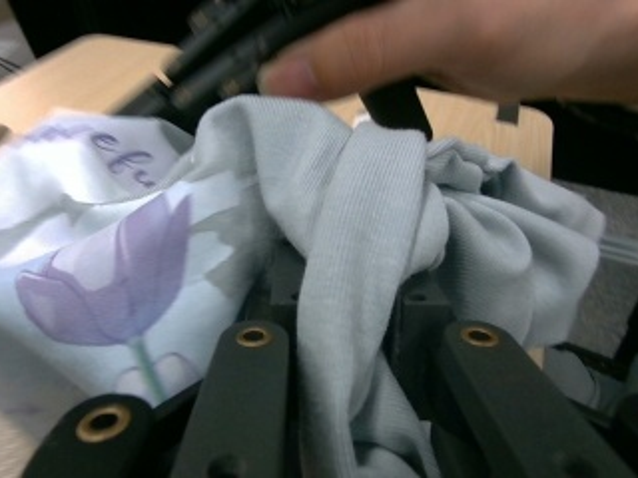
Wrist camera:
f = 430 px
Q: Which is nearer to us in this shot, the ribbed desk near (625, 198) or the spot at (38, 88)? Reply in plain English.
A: I don't see the ribbed desk anywhere in the frame.
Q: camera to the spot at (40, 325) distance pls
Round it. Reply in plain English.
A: The distance from the camera to the spot at (40, 325) is 9 cm.
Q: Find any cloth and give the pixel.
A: (351, 230)
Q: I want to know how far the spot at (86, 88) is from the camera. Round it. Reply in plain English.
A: The distance from the camera to the spot at (86, 88) is 48 cm.
